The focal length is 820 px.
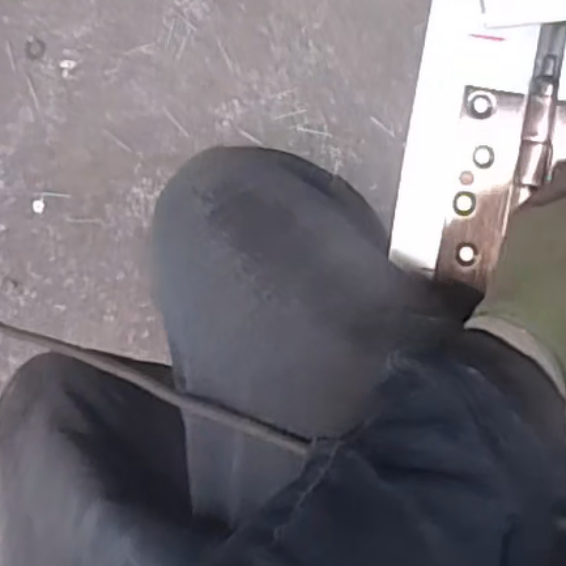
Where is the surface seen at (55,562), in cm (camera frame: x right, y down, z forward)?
(-14.3, 17.3, 55.6)

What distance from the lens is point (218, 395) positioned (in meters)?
0.46

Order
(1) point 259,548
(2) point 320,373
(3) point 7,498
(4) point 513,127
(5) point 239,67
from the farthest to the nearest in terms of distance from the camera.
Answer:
(5) point 239,67 > (3) point 7,498 > (4) point 513,127 > (2) point 320,373 > (1) point 259,548

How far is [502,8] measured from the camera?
491 mm

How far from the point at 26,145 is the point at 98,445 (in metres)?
0.72

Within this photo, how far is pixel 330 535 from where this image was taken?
0.33 meters

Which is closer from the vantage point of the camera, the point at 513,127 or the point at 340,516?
the point at 340,516

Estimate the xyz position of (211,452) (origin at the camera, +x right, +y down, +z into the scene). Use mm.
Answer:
(-39, 92, 475)

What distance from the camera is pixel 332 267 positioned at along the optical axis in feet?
1.50

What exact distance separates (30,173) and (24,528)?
0.70 m

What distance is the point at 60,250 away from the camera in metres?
1.21

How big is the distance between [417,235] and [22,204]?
2.726 ft

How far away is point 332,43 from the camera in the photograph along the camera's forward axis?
1100 mm

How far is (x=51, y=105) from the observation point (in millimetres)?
1163

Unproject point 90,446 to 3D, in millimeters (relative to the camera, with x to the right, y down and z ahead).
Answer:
(-129, 107, 580)

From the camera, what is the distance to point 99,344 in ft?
3.97

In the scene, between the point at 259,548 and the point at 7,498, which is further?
the point at 7,498

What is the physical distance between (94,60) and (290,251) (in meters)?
0.81

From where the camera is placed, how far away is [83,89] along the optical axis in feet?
3.81

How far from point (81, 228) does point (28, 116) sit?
17.8 cm

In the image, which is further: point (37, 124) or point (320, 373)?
point (37, 124)

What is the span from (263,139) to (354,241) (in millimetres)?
673

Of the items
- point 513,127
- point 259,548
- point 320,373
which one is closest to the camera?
point 259,548
